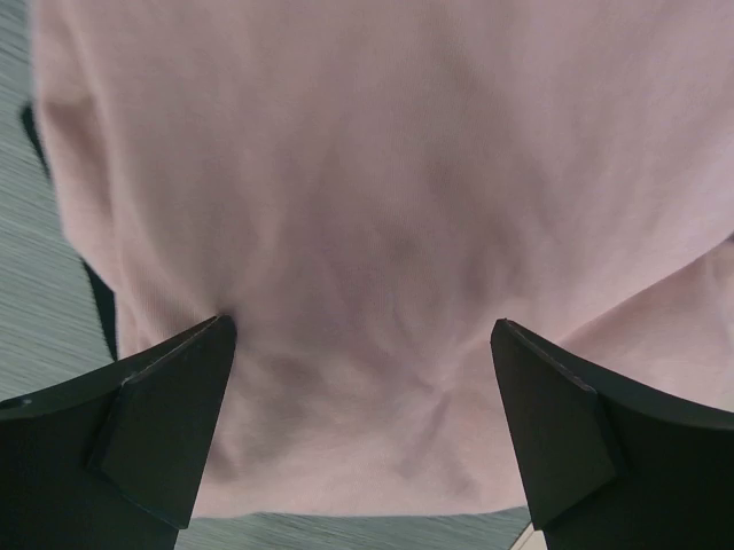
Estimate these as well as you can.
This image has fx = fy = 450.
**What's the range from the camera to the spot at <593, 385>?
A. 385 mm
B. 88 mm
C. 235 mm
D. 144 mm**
B

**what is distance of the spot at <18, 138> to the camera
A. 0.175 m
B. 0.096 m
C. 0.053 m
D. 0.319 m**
A

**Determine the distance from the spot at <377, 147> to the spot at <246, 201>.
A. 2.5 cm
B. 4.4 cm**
B

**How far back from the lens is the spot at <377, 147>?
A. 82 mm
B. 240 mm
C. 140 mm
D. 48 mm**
C

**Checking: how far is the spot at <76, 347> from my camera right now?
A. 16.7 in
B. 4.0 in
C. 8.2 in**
C

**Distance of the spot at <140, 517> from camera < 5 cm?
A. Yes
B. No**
B

